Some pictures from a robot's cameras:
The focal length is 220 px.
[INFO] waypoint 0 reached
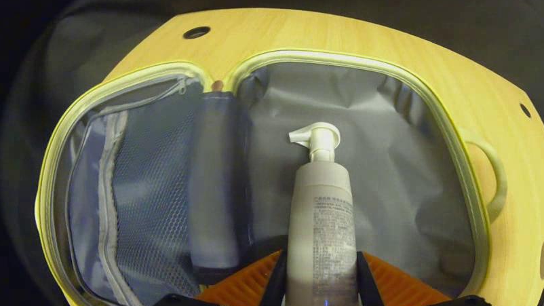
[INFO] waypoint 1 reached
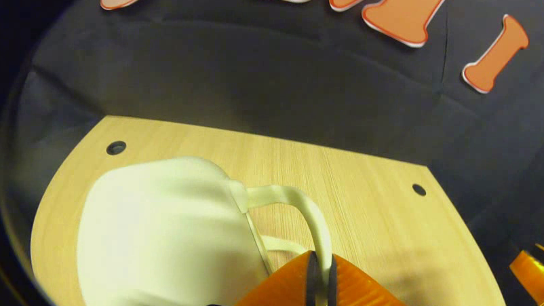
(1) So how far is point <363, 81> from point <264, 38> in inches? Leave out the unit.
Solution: 9.4
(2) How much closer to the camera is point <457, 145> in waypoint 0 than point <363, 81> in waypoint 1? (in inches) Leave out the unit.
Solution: 11.0
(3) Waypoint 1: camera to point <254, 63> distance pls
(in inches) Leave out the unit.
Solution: 16.8
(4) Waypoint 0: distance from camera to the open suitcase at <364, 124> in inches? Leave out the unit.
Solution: 9.1
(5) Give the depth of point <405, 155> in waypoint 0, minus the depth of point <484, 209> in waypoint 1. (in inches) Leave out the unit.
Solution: -11.6
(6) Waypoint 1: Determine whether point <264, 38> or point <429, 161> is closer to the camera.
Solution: point <264, 38>
